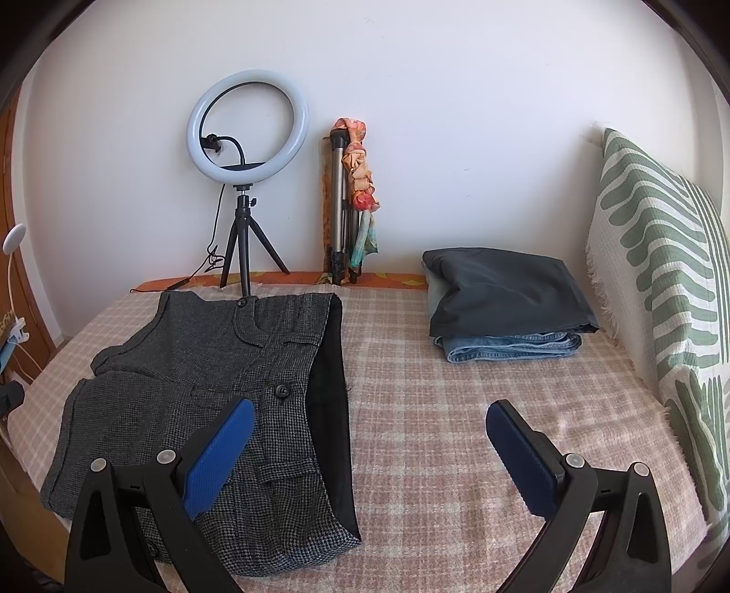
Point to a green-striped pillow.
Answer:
[661,297]

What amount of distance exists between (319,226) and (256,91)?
33.9 centimetres

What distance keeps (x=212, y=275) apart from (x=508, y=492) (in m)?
0.735

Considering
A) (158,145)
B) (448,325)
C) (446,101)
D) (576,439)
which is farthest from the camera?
(158,145)

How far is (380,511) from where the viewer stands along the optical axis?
0.193 m

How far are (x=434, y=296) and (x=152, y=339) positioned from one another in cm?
48.2

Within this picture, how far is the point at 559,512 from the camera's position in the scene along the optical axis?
40mm

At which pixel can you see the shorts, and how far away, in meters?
(205,388), 0.281 meters

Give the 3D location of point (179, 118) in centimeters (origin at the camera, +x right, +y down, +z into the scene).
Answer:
(-45.1, -47.4, 43.0)

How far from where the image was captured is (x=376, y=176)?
1.652 feet

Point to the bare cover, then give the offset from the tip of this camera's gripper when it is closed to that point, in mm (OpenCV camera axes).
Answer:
(456, 410), offset (96, 67, 157)

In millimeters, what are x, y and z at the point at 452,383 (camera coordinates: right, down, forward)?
(102, 81, 321)

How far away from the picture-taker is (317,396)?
11.37 inches

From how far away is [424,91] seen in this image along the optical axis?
402 millimetres

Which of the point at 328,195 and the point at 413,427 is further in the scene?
the point at 328,195

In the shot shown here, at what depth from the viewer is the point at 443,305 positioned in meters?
0.359

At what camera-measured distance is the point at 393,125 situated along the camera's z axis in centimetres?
44.6

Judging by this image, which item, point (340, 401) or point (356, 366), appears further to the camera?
point (356, 366)

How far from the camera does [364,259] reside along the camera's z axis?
1.964 feet

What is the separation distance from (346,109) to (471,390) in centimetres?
52.9
